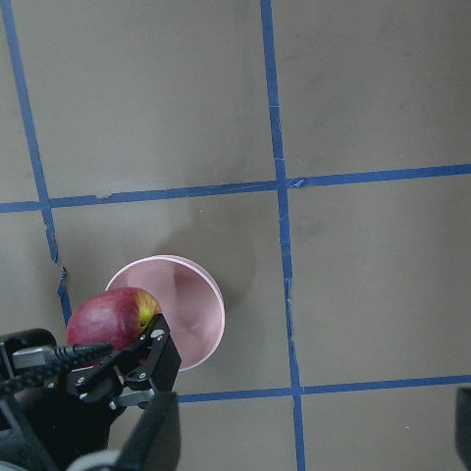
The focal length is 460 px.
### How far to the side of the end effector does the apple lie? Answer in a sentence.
Lining my fingers up with the apple takes a sideways move of 14.0cm left.

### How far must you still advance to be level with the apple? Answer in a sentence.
Projected onto the approach axis, the distance from the fingertips to the apple comes to 18.3cm.

